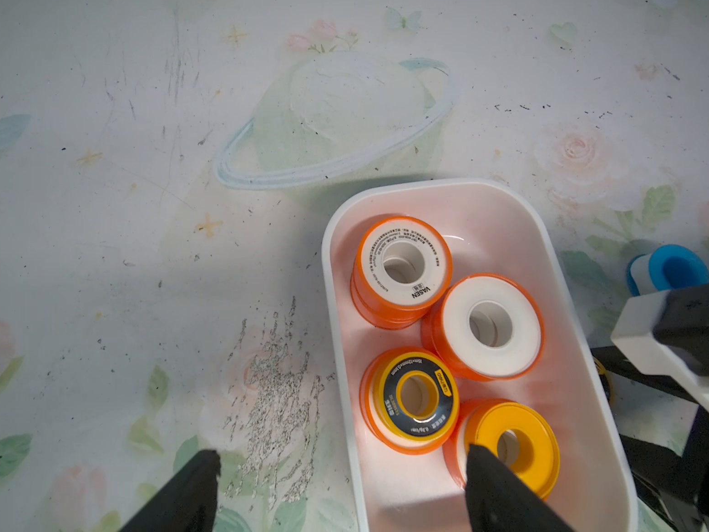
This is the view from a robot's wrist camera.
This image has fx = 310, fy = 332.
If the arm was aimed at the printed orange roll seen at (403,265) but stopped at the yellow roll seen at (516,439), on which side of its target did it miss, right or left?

right

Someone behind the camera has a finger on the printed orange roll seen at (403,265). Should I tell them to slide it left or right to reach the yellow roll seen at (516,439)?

right

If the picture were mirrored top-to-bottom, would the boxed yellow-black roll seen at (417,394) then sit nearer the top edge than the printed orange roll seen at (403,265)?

yes

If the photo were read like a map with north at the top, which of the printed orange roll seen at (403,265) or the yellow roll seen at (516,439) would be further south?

the yellow roll

